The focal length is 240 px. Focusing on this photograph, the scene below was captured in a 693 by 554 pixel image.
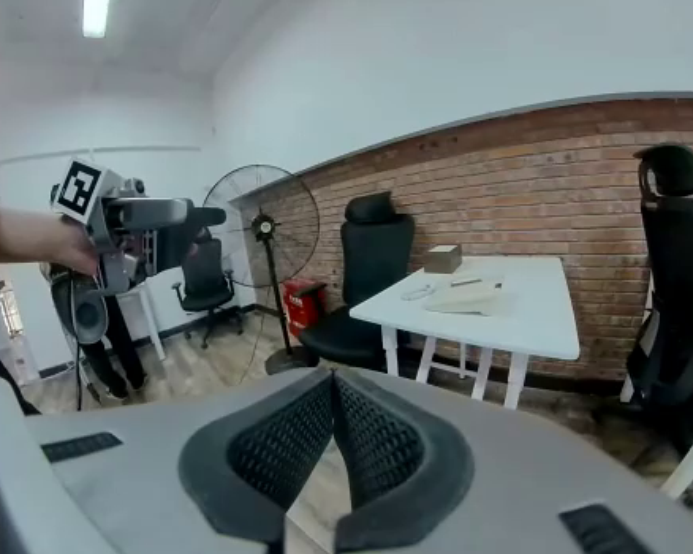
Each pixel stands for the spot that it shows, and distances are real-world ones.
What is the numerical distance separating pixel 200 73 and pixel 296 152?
2.430 meters

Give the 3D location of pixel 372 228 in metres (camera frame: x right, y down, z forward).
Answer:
(0.164, -0.298, 1.466)

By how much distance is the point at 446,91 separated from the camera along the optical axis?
946 millimetres

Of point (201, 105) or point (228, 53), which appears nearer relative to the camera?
point (228, 53)

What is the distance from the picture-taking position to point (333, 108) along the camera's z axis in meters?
1.394

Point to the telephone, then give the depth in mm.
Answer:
(462, 301), 626 mm

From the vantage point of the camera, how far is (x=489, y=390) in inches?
49.71

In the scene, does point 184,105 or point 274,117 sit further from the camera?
point 184,105

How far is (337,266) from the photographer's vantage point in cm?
196.0

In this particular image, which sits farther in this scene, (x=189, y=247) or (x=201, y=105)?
(x=201, y=105)

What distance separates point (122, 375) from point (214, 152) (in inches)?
111.02

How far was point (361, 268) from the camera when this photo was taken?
1545 mm

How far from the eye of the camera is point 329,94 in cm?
137.5

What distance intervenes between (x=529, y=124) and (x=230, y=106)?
2944mm

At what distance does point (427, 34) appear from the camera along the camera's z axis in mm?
869

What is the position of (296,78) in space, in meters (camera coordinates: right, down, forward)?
(-0.381, -1.574, 1.506)

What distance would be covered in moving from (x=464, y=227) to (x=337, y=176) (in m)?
0.983

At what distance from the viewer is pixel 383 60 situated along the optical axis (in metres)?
1.072
